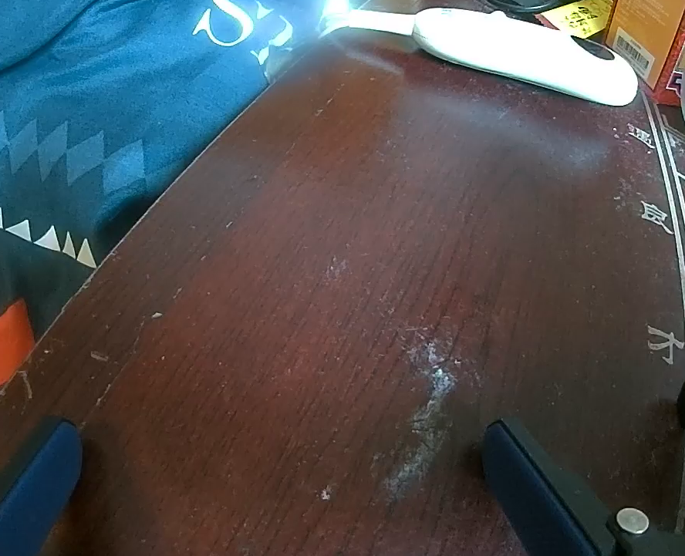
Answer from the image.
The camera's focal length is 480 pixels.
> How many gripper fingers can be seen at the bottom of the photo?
Two fingers
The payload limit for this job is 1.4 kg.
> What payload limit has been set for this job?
The payload limit is 1.4 kg.
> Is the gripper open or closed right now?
The gripper is open.
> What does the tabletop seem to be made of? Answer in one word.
Wood
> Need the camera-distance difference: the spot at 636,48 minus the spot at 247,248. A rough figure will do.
113 mm
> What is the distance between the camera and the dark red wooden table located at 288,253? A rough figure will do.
128 mm
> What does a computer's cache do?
A cache keeps frequently used data close at hand so it can be fetched more quickly.
